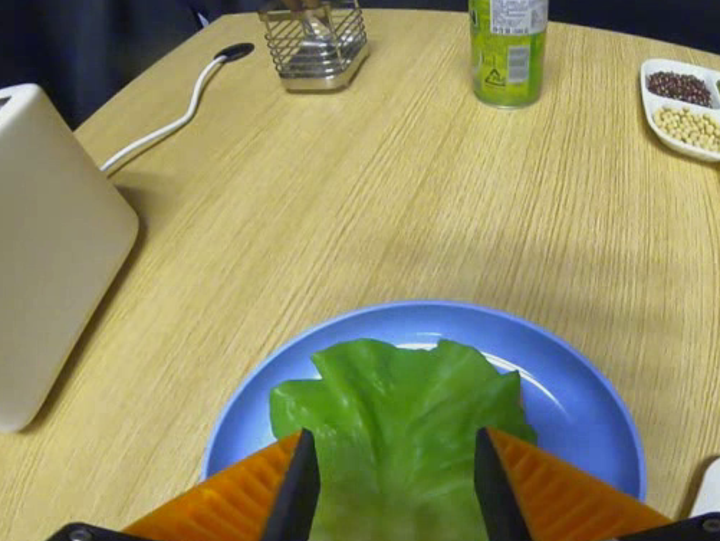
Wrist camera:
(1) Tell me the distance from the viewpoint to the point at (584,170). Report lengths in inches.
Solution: 12.2 inches
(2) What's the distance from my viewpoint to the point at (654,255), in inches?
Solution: 10.1 inches
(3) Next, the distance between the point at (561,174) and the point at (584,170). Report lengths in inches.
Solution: 0.8 inches
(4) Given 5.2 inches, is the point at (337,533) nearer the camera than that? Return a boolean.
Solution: false
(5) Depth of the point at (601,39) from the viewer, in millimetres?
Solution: 429 millimetres
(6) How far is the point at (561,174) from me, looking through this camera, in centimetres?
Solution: 31.1 centimetres
